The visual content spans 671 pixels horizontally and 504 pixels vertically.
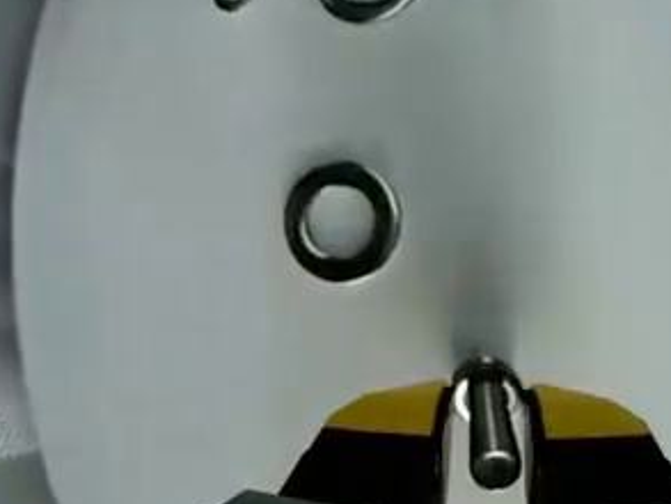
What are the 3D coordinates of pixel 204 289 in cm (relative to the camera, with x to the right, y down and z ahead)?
(-4.3, 1.3, 15.6)

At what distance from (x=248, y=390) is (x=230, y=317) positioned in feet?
0.078

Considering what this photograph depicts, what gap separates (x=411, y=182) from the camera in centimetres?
13.8

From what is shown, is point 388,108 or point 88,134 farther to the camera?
point 88,134

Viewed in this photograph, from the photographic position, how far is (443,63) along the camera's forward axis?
13.6 centimetres

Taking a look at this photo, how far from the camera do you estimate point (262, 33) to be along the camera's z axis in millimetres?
152

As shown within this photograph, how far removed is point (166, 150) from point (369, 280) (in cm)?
8.4

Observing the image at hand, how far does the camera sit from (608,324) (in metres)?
0.122

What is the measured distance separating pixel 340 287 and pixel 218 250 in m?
0.042

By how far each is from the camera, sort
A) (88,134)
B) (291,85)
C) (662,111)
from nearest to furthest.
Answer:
1. (662,111)
2. (291,85)
3. (88,134)

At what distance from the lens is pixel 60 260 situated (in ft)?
0.580

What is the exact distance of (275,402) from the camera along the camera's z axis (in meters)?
0.149

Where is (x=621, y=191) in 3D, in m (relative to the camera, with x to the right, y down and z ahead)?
(0.081, -0.016, 0.121)

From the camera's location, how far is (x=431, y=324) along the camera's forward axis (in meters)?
0.136

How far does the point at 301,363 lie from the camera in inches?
5.78

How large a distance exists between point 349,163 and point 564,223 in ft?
0.213

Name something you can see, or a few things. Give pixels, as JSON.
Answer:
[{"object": "small bolt", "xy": [493, 424]}]
